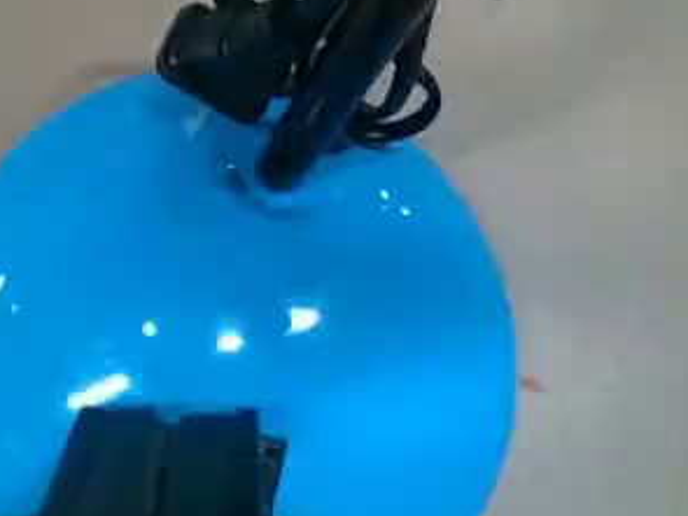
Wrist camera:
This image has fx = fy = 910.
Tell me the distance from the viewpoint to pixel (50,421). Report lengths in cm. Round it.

20 centimetres

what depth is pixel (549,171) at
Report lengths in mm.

265 millimetres

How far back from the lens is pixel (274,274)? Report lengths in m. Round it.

0.22 metres

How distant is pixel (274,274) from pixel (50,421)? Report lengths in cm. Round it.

6 centimetres

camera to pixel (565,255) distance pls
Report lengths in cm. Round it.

26 centimetres

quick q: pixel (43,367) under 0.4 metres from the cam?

yes

